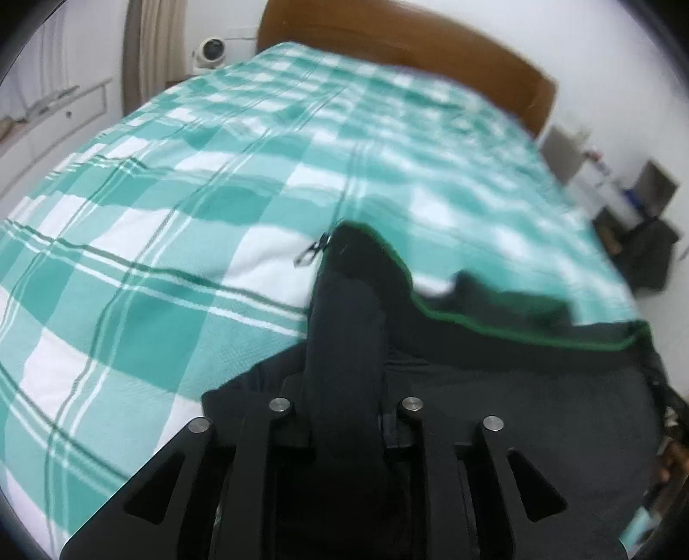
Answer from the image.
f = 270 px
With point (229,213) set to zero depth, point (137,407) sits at -12.6 centimeters.
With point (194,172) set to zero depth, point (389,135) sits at 27.7 centimeters.
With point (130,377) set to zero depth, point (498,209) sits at 32.3 centimeters.
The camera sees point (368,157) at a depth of 44.3 centimeters.
